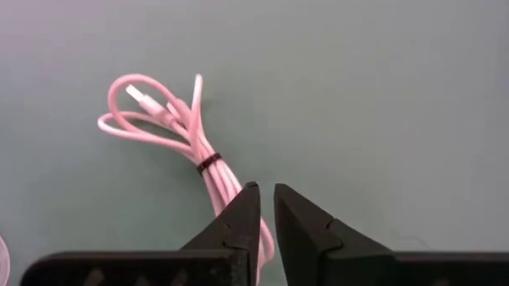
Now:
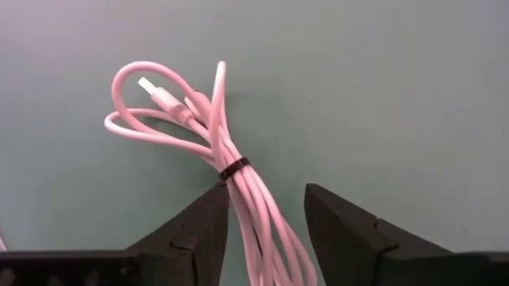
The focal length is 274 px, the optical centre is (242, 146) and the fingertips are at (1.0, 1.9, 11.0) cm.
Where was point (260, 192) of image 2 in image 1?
[231, 181]
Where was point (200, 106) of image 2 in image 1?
[181, 111]
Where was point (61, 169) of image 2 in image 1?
[55, 166]
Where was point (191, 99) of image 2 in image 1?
[173, 105]
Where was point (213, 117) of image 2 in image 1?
[193, 121]
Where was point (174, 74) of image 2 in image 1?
[159, 85]
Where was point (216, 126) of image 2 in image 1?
[195, 128]
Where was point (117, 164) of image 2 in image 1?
[107, 161]
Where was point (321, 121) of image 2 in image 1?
[279, 123]
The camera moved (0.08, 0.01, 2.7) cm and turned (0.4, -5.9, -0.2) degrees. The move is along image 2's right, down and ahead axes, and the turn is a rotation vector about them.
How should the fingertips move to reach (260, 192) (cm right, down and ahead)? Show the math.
In image 1: (231, 181)
Lens distortion: small
Corrected for the turn = (231, 181) rotated by (-0.4, 5.9, 0.2) degrees = (259, 183)
Shift in y = 183 - 192 = -9 px, too small to triangulate
Depth: about 10.4 cm
Right of the camera = (x - centre x) * depth / focal length = (260 - 242) * 10.4 / 274 = 0.7 cm
Down from the camera = (y - centre y) * depth / focal length = (192 - 146) * 10.4 / 274 = 1.7 cm
Offset = (right, down, depth) - fingertips = (0.7, 1.7, 10.4) - (1.0, 1.9, 11.0) = (-0.3, -0.2, -0.6) cm
Would closing now pinch that exact spot? yes
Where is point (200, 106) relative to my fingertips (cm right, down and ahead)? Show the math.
In image 1: (181, 111)
Lens distortion: small
Corrected for the turn = (181, 111) rotated by (-0.4, 5.9, 0.2) degrees = (210, 113)
Shift in x = 210 - 200 = 10 px
Pixels from centre = 210 - 242 = -32 px
Depth = (focal length * move right - pixels from centre * move ahead) / shift = (274 * 0.08 - (-32) * 2.7) / 10 = (21.92 - (-86.4)) / 10 = 108.32 / 10 = 10.8 cm
Right of the camera = (x - centre x) * depth / focal length = (200 - 242) * 10.8 / 274 = -1.7 cm
Down from the camera = (y - centre y) * depth / focal length = (106 - 146) * 10.8 / 274 = -1.6 cm
Offset = (right, down, depth) - fingertips = (-1.7, -1.6, 10.8) - (1.0, 1.9, 11.0) = (-2.7, -3.5, -0.2) cm
Would closing now pinch that exact spot? no
